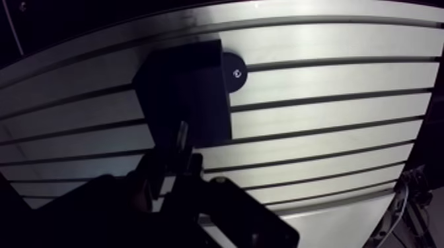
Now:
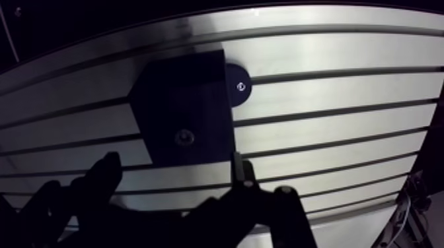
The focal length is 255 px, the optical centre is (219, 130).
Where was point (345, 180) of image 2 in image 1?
[342, 166]
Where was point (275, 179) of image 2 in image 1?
[275, 163]
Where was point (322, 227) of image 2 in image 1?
[321, 213]
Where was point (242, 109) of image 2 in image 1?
[239, 95]
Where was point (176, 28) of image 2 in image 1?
[180, 19]
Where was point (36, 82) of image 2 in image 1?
[45, 71]
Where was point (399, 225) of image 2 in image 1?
[397, 214]
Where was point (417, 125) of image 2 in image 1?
[412, 113]
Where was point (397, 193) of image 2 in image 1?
[395, 181]
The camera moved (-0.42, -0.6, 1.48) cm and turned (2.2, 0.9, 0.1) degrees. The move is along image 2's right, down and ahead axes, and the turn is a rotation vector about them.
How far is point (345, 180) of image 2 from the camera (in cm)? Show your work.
Same point in image 1: (342, 166)
Lens distortion: too large to triangulate
Depth ≈ 34.7 cm
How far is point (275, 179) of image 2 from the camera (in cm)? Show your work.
Same point in image 1: (275, 163)
Lens distortion: small
Without the rotation = (275, 163) rotated by (-2.2, -0.9, -0.1) degrees = (271, 173)
Shift in y = 173 − 179 = -6 px, too small to triangulate
Depth ≈ 34.2 cm
